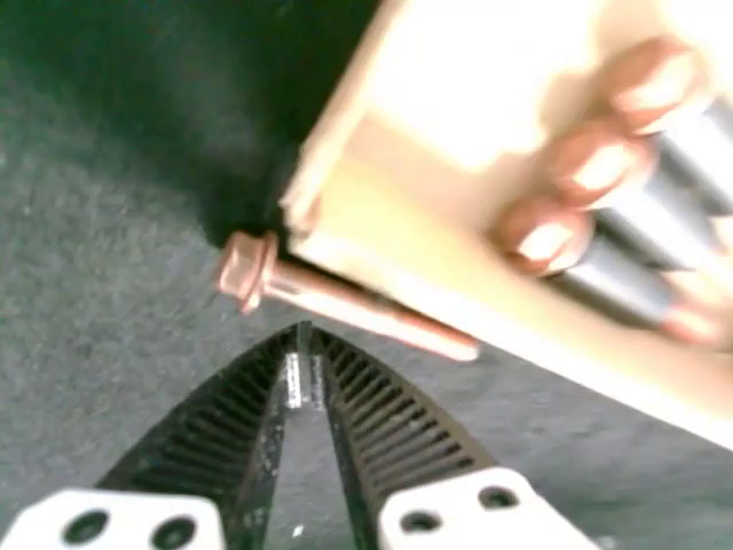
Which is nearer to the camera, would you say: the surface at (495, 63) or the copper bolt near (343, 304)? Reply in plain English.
The surface at (495, 63) is nearer the lens.
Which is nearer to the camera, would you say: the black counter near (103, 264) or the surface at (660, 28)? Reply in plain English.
The surface at (660, 28) is nearer the lens.
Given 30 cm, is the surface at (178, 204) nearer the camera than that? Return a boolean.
True
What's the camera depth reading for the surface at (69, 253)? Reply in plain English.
Roughly 13.3 cm.
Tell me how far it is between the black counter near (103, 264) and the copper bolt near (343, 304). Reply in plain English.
My estimate is 6.2 cm.
